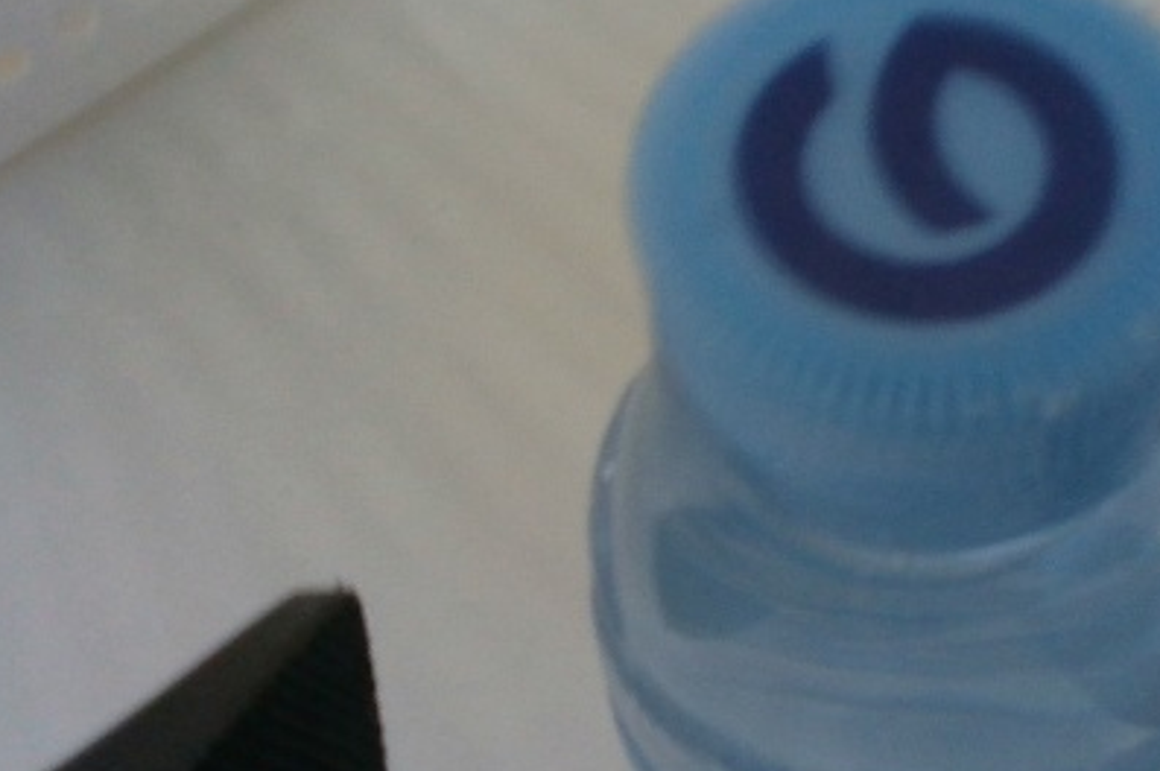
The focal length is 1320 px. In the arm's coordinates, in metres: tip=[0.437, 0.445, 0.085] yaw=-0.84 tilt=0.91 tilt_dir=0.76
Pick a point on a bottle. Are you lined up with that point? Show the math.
Bottle: pixel (930, 264)
Spot straight below the gripper: below the image
Gap right in the image ~ 0.023 m
Gap up in the image ~ 0.103 m
Image right, in the arm's axes = (cos(yaw), sin(yaw)) = (cos(-0.84), sin(-0.84)) = (0.667, -0.745)
Image up, in the arm's axes = (-sin(yaw), cos(yaw)) = (0.745, 0.667)
Move = gap right * image right + gap up * image up = 0.023 * (0.667, -0.745) + 0.103 * (0.745, 0.667) = (0.092, 0.052) m
Goal = tip + move = (0.437, 0.445) + (0.092, 0.052) = (0.529, 0.497) m
Distance to move = sqrt(0.092**2 + 0.052**2) = 0.106 m
Lined up (within 0.02 m)? 0.106 >= 0.02, so no
